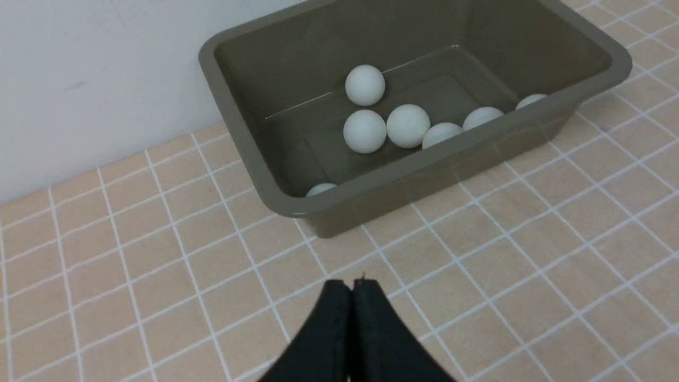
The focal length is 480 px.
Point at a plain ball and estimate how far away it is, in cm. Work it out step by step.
Location: (364, 84)
Opposite edges: (345, 85), (385, 85)
Size in the image = 385 - 345 = 40 px
Actual size: about 3.9 cm
Depth = focal length * actual size / size in the image = 480 * 3.9 / 40 = 46.8 cm
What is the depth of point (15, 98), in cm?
40.2
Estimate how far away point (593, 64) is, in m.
0.392
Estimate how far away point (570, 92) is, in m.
0.352
